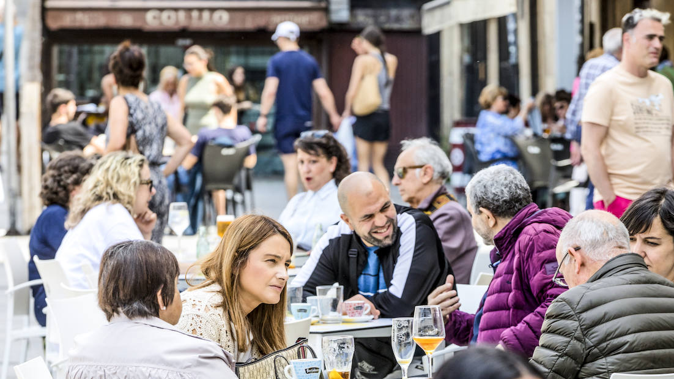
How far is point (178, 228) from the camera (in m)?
15.234
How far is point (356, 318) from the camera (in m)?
10.727
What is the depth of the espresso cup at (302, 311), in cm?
1023.4
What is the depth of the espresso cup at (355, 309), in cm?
1082.8
